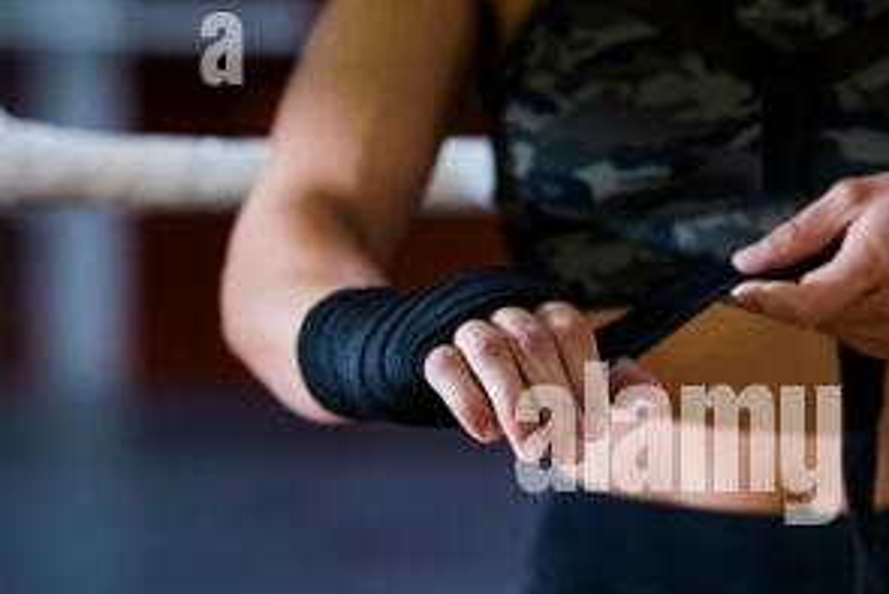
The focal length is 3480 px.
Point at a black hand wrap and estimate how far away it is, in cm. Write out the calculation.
Location: (414, 327)
Opposite edges: (299, 363), (836, 248)
Apparent span = sqrt((836 - 299)^2 + (363 - 248)^2) = 549 px
Real span: about 25.0 cm
Depth = focal length * real span / apparent span = 3480 * 25.0 / 549 = 158.5 cm
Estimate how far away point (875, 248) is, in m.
1.54
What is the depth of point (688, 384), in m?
1.84
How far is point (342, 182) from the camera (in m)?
1.90
